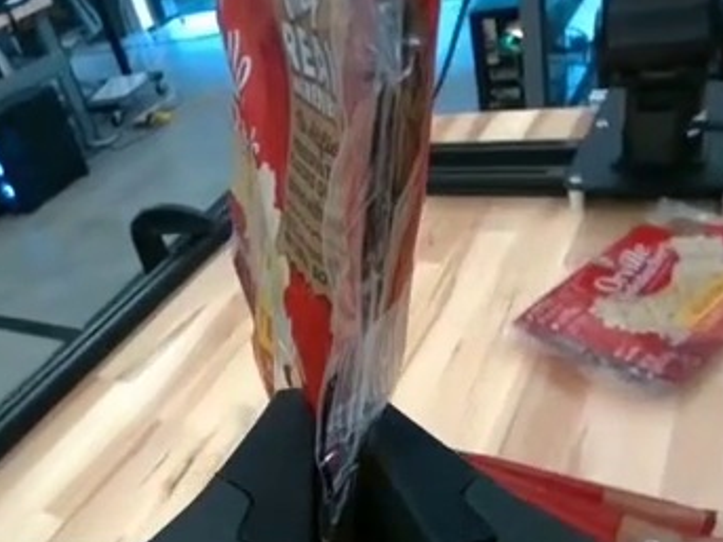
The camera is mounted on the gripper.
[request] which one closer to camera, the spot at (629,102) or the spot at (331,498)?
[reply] The spot at (331,498)
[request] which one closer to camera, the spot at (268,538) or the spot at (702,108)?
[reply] The spot at (268,538)
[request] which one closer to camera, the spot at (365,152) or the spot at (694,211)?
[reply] The spot at (365,152)
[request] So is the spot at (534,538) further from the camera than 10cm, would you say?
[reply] No
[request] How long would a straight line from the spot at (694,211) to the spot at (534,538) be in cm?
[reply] 53.9cm
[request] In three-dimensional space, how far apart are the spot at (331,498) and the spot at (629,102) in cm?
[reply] 53.0cm
